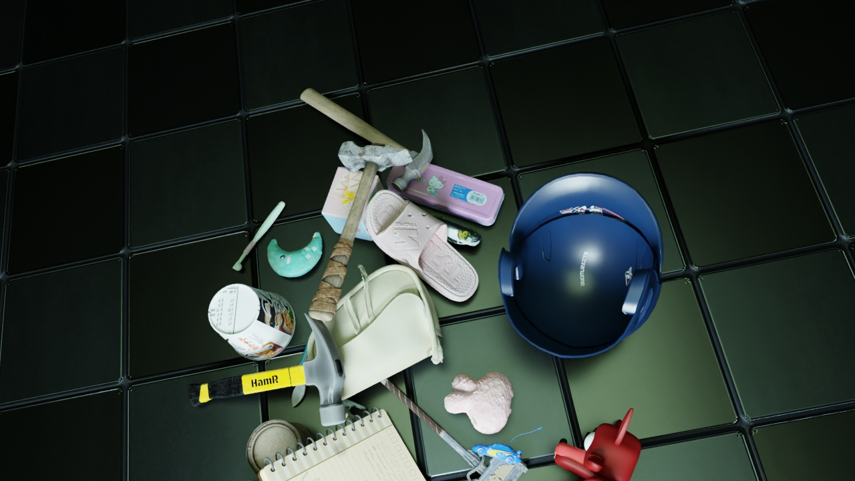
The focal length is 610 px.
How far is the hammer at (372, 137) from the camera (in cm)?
116.8
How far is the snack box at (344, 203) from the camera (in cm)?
109.5
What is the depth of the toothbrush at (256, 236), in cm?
114.2
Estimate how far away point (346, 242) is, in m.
0.959
